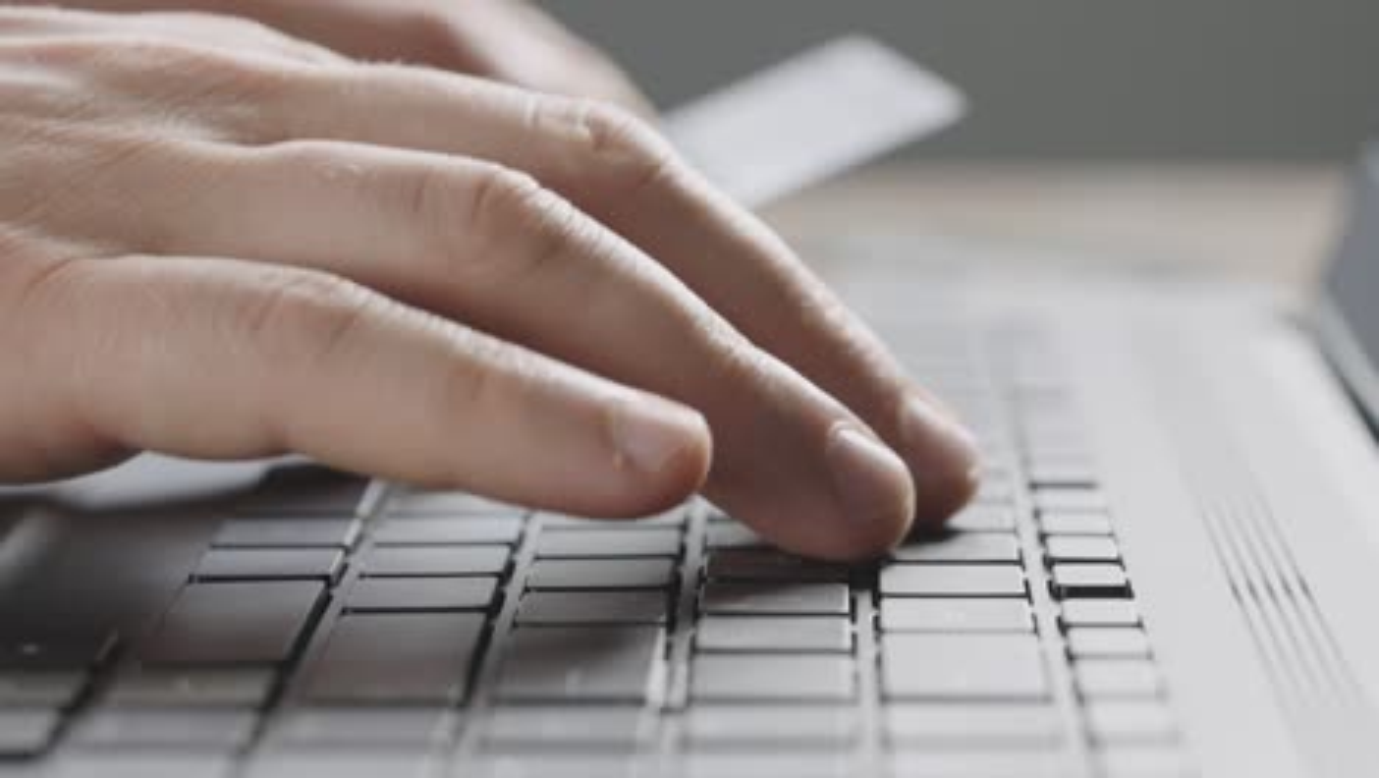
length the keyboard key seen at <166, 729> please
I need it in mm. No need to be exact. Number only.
16

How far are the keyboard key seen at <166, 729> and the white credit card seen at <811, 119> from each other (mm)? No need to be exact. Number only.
187

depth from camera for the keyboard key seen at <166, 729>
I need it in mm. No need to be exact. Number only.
271

